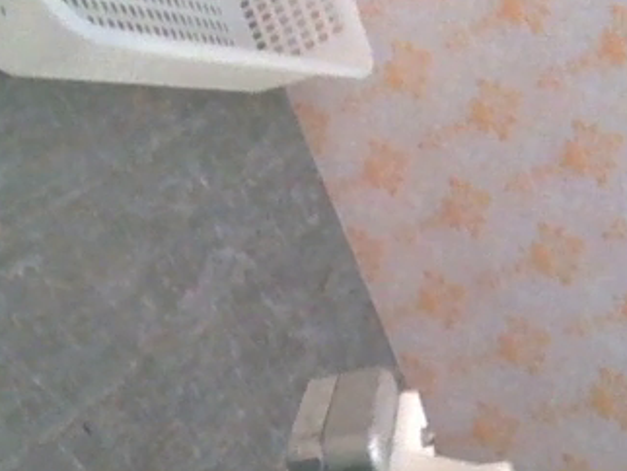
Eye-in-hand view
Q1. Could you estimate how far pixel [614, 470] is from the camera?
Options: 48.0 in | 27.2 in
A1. 27.2 in

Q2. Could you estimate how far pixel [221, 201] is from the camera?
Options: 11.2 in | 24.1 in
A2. 24.1 in

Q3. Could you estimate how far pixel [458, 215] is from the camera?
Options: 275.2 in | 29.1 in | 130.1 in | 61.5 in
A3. 29.1 in

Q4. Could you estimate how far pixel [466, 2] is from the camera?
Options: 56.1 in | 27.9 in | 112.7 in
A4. 27.9 in

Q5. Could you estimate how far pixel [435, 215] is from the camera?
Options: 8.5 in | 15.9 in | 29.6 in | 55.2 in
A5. 29.6 in

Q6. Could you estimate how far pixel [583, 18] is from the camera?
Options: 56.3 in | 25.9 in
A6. 25.9 in

